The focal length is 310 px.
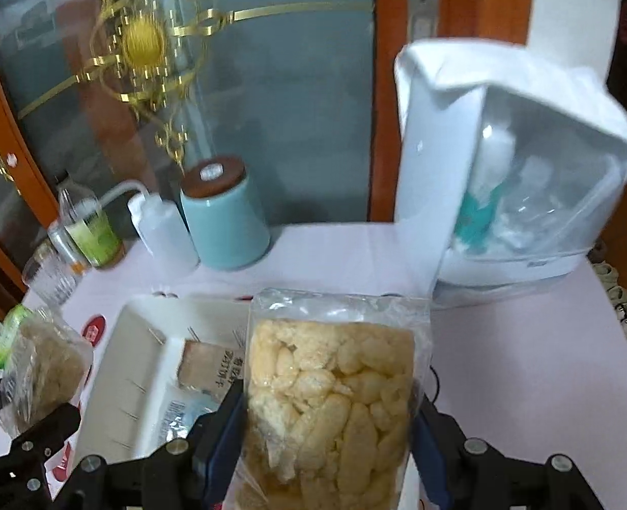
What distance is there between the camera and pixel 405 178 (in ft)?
1.144

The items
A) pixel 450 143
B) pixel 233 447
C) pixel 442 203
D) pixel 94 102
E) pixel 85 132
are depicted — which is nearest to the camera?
pixel 233 447

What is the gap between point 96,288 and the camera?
45.1cm

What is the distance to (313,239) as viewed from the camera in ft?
1.554

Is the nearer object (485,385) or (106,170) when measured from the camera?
(485,385)

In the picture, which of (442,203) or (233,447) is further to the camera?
(442,203)

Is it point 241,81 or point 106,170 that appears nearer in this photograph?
point 241,81

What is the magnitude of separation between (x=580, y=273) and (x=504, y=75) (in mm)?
415

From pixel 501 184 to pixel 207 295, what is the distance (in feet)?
1.279

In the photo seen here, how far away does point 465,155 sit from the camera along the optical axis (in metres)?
0.212

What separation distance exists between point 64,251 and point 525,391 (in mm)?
750

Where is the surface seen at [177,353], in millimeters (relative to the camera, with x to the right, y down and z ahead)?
(-172, 118, 352)

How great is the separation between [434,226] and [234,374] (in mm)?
261

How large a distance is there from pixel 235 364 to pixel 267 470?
25.7 cm

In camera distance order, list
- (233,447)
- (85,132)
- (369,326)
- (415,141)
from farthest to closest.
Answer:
1. (85,132)
2. (415,141)
3. (369,326)
4. (233,447)

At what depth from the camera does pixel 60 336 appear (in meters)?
0.130

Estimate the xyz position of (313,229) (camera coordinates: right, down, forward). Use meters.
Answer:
(0.000, -0.040, 0.489)

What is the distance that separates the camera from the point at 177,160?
0.448 m

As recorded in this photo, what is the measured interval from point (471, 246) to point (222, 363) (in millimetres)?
298

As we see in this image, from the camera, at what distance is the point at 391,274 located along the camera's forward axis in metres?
0.417

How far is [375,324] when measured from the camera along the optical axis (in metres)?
0.101

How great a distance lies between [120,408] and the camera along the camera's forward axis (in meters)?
0.270

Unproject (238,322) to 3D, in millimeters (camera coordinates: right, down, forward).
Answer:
(-80, 70, 319)
